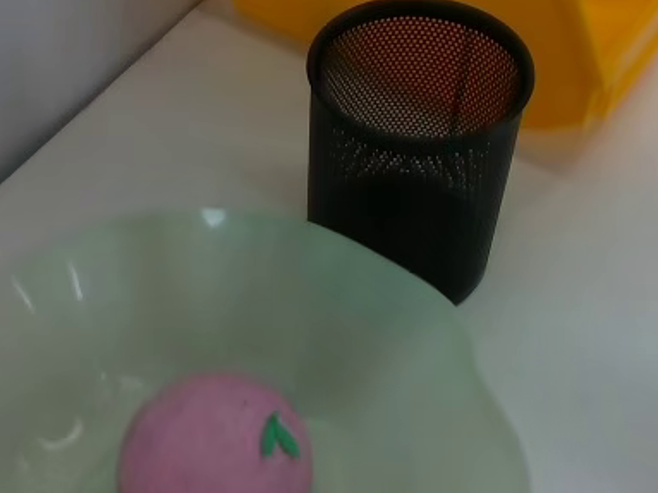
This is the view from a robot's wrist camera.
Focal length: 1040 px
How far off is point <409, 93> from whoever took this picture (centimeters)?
43.7
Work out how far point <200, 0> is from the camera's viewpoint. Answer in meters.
0.571
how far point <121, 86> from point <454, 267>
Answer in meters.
0.207
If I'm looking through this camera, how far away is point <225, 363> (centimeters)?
40.7
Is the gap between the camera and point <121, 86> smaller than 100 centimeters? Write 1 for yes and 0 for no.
1
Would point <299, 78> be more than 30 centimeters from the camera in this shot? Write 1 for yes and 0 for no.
1
